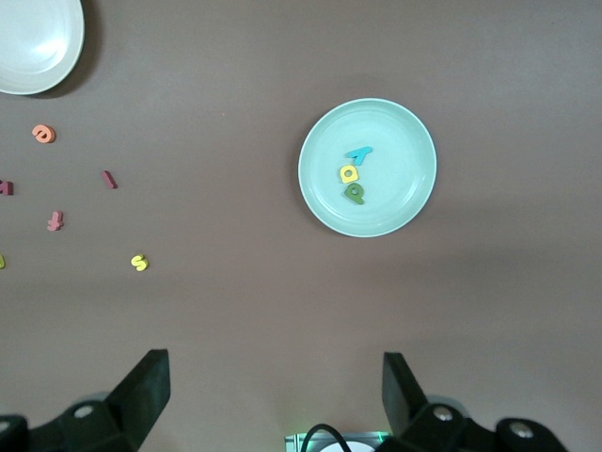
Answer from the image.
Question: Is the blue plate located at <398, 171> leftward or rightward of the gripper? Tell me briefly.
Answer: Going by the photo, right.

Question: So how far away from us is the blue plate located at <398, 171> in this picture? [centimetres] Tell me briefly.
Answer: Estimated at 54.3 cm.

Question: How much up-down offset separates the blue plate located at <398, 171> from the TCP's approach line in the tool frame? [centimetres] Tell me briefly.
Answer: A correction of 9.8 cm up.

